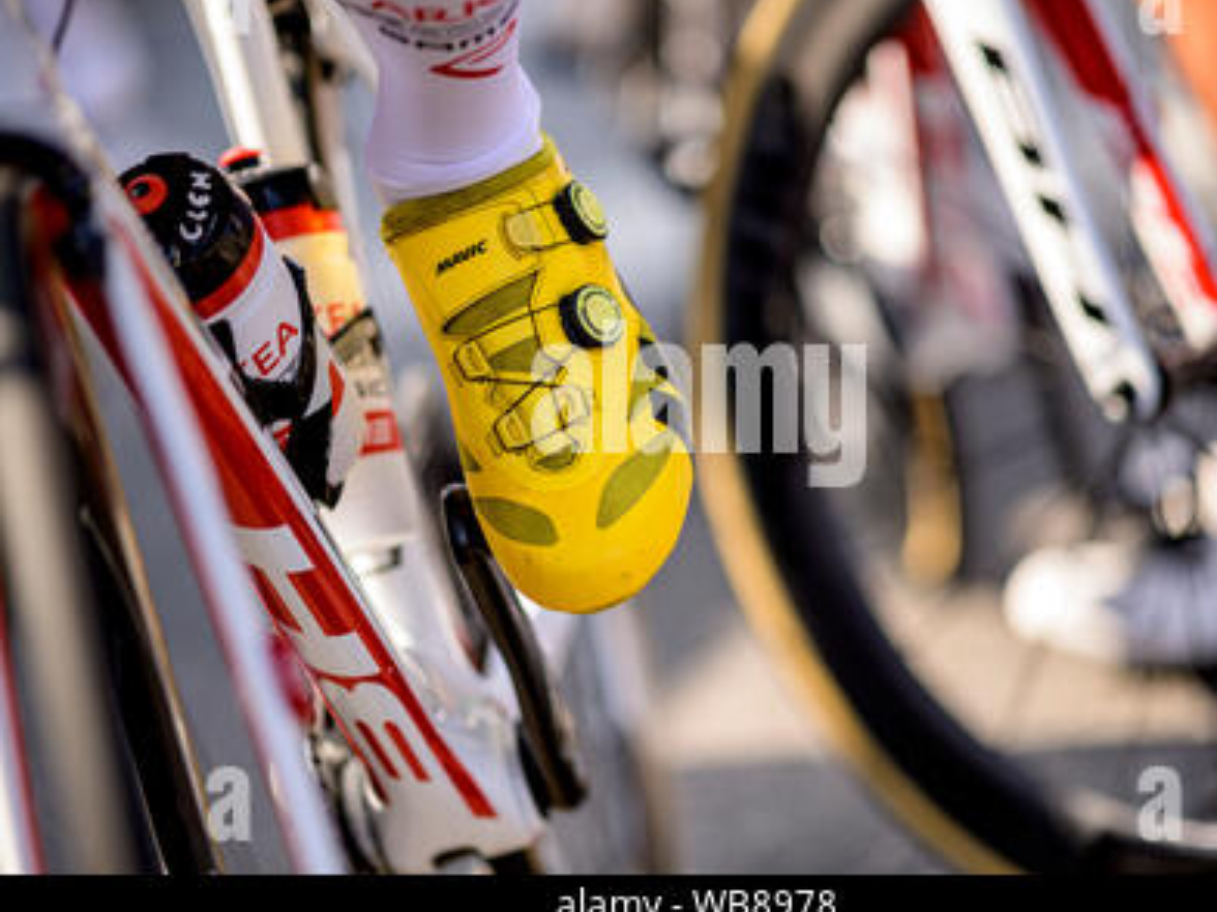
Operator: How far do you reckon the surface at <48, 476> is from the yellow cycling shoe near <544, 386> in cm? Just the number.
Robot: 29.0
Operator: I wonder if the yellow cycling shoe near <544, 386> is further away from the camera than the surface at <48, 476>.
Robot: yep
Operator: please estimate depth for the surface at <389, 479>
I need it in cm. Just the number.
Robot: 111.2
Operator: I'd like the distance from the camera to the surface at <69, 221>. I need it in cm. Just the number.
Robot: 81.1
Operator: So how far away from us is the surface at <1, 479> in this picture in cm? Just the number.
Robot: 77.4
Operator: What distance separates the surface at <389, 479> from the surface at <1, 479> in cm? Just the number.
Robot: 34.8
